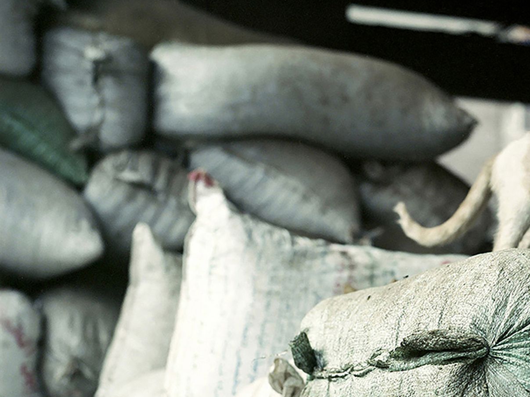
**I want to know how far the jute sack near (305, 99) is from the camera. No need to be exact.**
2.9 m

